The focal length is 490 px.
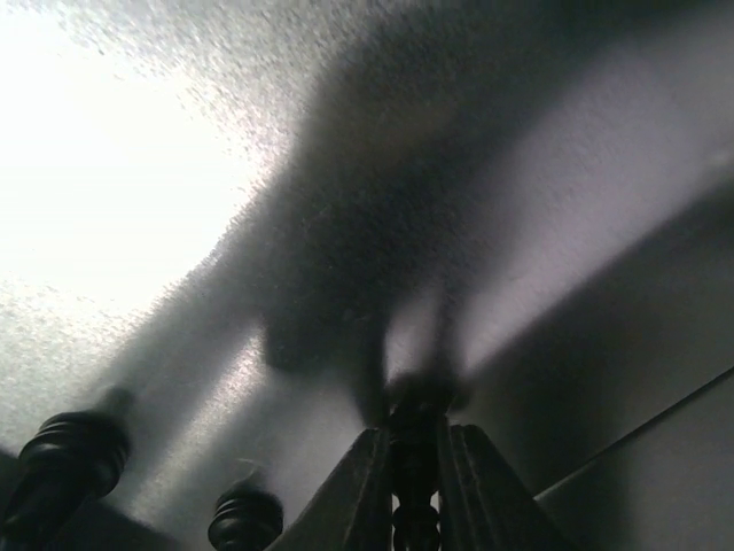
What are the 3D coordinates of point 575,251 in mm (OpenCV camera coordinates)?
(38, -4, 86)

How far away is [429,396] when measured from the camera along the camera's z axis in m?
0.10

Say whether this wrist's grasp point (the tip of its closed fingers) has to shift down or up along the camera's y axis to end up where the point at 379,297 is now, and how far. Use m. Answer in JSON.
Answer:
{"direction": "up", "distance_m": 0.031}

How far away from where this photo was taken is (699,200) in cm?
8.1

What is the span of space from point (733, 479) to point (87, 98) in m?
0.15

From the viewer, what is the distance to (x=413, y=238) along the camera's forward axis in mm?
85

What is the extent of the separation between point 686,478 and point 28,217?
14.4cm

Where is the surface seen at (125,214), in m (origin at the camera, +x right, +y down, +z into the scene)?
(-0.039, -0.010, 0.085)

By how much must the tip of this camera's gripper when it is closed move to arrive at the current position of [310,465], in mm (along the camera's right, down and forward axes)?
(-23, 6, 13)

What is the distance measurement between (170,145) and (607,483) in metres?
0.11

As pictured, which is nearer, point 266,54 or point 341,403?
point 266,54

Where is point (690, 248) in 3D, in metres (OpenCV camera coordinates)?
(0.060, -0.005, 0.085)

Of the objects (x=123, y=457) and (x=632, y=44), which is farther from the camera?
(x=123, y=457)

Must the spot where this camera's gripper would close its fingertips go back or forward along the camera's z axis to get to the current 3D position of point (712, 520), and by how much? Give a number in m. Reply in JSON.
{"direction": "forward", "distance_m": 0.019}

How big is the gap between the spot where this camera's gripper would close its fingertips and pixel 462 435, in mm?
14

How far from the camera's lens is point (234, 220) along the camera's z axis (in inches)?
3.35

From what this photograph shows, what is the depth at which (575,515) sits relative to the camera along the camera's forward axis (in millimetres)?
113

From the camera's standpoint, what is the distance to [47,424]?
104 mm

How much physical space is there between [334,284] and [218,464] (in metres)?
0.05

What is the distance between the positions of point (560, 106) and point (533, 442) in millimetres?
69

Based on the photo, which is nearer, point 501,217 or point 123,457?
point 501,217

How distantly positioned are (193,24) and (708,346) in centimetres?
10.8

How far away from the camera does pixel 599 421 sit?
0.331ft

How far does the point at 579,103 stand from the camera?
0.07 m

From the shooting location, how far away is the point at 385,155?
79 mm
